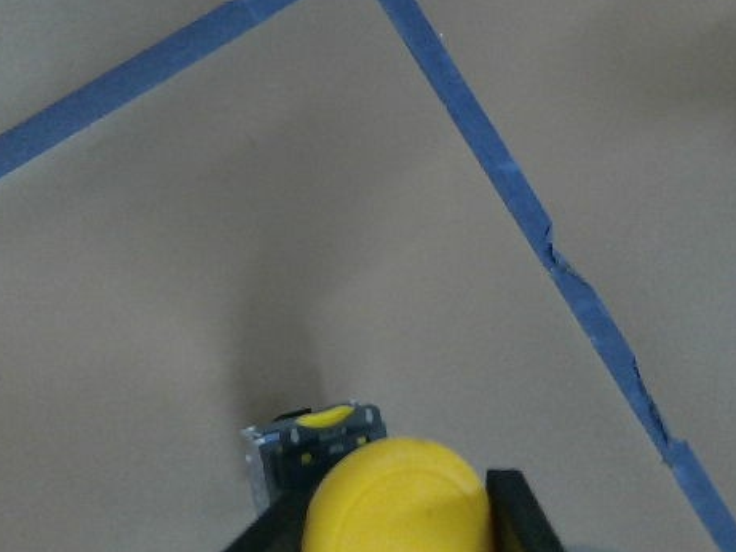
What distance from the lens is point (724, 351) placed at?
0.814 ft

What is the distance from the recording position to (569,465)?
0.238 m

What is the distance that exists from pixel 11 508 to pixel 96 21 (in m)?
0.139

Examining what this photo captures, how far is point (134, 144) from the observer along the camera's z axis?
0.684 feet

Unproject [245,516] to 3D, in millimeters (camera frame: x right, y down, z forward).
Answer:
(-36, 70, 218)

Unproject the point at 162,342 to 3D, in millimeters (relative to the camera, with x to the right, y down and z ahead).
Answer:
(-59, 19, 212)

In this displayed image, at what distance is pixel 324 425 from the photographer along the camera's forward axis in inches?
7.57

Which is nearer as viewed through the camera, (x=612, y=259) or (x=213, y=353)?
(x=213, y=353)

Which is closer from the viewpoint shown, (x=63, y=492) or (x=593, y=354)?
(x=63, y=492)

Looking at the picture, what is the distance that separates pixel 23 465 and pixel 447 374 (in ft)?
0.410

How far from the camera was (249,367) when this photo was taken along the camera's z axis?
217mm

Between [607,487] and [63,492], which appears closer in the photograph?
[63,492]

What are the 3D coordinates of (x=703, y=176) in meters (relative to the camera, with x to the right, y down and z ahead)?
(0.109, -0.033, 0.245)

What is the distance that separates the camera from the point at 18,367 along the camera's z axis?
20.4 centimetres

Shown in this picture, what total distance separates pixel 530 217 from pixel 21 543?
176 millimetres

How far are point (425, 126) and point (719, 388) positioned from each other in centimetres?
12.9

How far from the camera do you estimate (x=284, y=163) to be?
0.713 ft

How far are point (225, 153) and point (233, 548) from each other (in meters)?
0.121

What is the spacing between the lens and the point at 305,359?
8.67 inches

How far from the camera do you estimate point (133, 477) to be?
21.1 cm

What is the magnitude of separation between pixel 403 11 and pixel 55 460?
165mm
